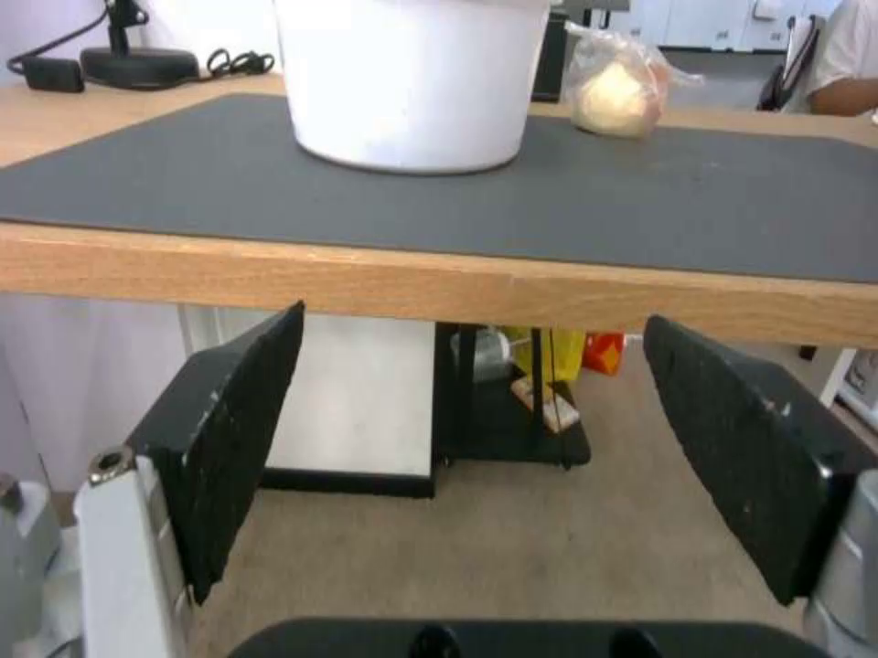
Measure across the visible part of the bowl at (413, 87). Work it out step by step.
Real size ≈ 18.5 cm
Opposite edges: (285, 87), (532, 87)
Apparent size = 532 − 285 = 247 px
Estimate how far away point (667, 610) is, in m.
0.985
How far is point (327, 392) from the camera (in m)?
1.083
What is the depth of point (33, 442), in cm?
106.2
